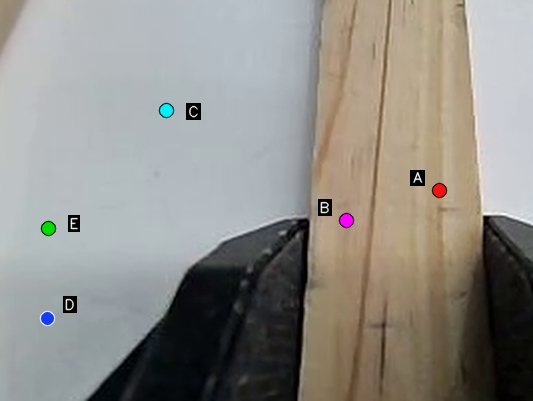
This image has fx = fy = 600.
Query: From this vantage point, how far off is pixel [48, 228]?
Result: 4.5 inches
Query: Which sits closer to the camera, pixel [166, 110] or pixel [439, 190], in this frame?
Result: pixel [439, 190]
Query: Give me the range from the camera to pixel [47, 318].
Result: 4.2 inches
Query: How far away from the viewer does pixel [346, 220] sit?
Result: 3.7 inches
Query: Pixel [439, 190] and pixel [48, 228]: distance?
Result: 2.7 inches
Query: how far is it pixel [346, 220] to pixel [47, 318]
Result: 2.0 inches
